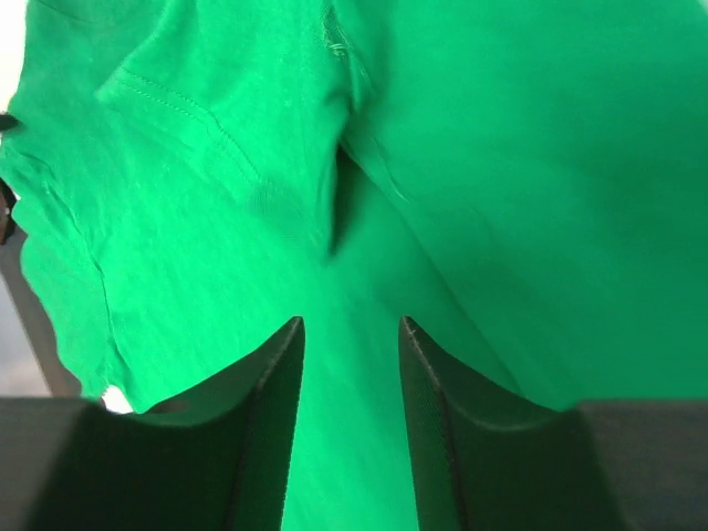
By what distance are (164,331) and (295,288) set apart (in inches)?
4.99

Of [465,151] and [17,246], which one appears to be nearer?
[465,151]

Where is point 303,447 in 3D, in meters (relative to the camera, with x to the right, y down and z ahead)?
(-0.026, 0.089, 0.218)

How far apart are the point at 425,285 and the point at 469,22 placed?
0.085 m

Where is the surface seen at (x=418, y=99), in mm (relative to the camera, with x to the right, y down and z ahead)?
(21, -56, 141)

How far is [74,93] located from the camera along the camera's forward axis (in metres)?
0.280

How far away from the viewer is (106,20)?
0.242m

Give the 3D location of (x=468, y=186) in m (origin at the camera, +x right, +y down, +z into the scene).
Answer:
(0.036, -0.027, 0.137)

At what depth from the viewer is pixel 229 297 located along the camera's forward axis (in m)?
0.230

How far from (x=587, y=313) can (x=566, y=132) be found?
0.052m

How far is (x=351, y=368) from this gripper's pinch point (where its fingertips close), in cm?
4.6

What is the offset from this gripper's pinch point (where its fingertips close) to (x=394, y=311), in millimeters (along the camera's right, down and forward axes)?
(17, -3, 19)

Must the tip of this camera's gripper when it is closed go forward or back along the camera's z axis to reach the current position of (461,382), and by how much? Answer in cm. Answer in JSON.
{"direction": "back", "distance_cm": 6.0}

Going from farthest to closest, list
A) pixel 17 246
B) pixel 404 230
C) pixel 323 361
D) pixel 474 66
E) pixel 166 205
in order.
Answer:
pixel 17 246, pixel 166 205, pixel 323 361, pixel 404 230, pixel 474 66

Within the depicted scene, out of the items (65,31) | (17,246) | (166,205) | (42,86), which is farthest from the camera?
(17,246)

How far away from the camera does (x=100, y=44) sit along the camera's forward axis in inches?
9.96

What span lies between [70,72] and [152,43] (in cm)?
11.7

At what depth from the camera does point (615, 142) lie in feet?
0.365

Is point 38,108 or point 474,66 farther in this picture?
point 38,108

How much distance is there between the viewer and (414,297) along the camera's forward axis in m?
0.162

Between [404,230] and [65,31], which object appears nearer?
[404,230]

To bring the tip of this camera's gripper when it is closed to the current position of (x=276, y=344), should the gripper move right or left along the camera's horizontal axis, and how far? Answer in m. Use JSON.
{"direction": "left", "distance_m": 0.019}

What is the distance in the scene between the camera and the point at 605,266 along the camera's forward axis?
11.9 cm

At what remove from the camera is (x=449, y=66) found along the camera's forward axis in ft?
0.439

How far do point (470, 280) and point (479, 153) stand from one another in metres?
0.041

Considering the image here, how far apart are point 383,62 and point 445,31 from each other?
0.022 metres

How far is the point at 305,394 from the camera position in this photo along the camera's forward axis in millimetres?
209
